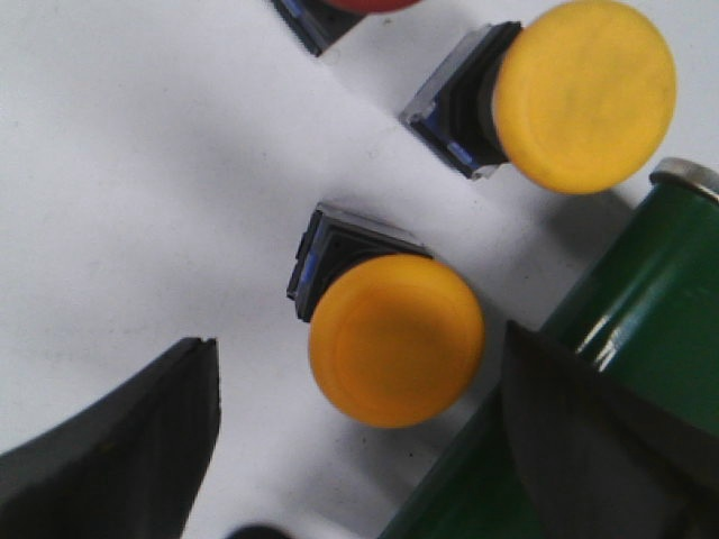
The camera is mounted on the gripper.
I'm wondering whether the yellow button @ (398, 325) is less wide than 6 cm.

Yes

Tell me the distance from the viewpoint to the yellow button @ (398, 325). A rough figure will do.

Approximately 11 cm

